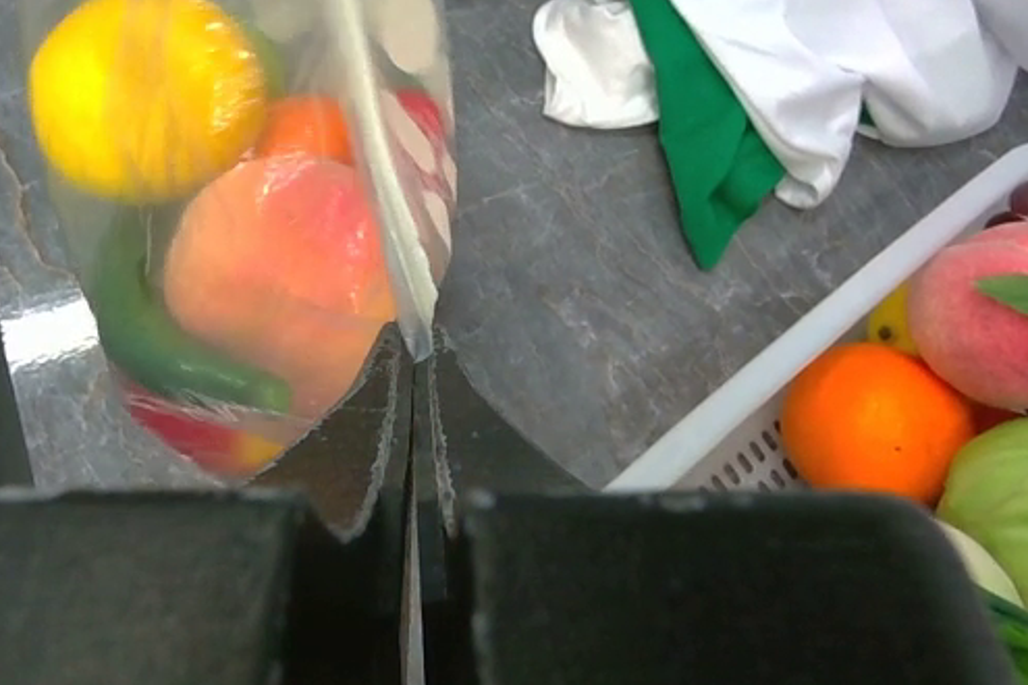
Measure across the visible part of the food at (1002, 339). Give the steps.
Physical span ≈ 7.2 cm
Edges: (1002, 227), (1002, 407)
Span in the image = 407 − 227 = 180 px
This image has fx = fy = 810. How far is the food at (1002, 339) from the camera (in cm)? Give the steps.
Depth = focal length × physical span / span in the image = 810 × 7.2 / 180 = 32.4 cm
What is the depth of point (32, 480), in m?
0.311
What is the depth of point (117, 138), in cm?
24.9
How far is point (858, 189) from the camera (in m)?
0.478
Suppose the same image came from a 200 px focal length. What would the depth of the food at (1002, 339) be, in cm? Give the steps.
Depth = focal length × physical span / span in the image = 200 × 7.2 / 180 = 8.0 cm
